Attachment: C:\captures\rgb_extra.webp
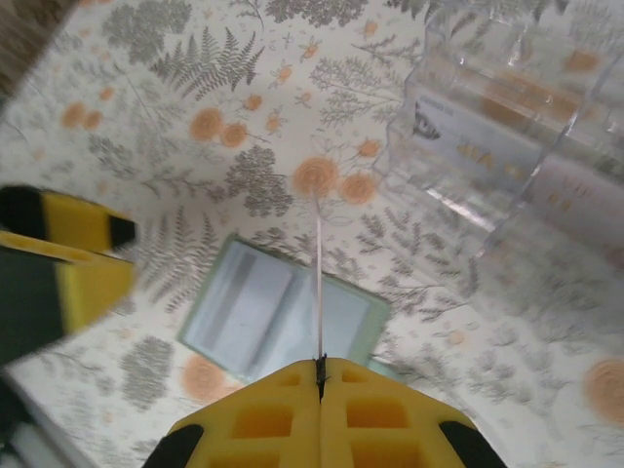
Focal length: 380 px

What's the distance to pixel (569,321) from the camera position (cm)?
24.4
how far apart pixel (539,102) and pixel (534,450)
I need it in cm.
24.6
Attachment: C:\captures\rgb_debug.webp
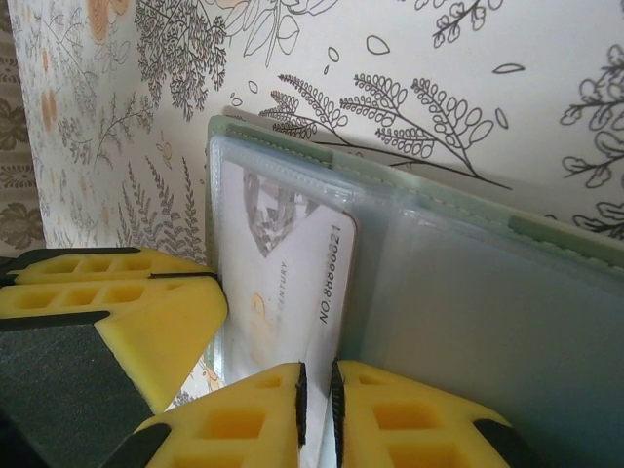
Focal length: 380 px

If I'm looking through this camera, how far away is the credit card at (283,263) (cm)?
10.5
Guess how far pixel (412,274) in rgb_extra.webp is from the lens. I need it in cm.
28.5
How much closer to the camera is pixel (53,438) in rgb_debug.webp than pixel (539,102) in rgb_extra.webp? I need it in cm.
18.9
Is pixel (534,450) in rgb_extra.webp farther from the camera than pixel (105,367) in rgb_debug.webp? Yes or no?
yes
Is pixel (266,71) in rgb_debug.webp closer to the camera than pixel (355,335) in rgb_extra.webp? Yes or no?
yes
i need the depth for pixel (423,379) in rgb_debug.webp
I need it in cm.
7.9
